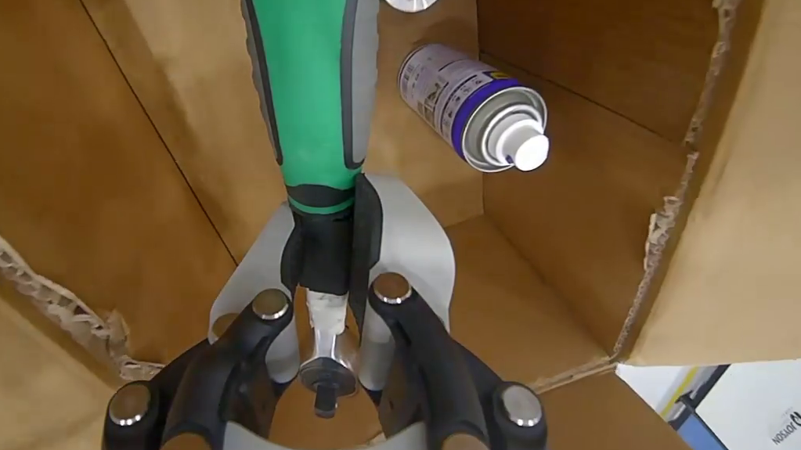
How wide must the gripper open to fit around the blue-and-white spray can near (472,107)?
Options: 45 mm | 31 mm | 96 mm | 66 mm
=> 45 mm
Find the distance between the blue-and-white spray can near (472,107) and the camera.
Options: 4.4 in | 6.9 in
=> 6.9 in
